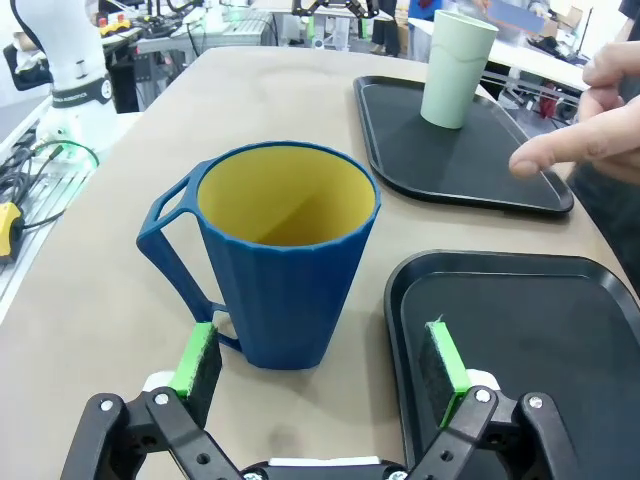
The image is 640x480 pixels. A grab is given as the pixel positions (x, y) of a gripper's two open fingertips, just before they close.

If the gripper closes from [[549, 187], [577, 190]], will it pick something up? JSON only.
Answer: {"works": true}

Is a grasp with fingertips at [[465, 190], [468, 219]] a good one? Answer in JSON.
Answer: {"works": true}

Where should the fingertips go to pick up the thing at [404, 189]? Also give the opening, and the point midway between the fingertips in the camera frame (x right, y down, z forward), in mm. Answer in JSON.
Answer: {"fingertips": [[486, 195], [530, 223]], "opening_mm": 58, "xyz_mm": [201, -40, 350]}

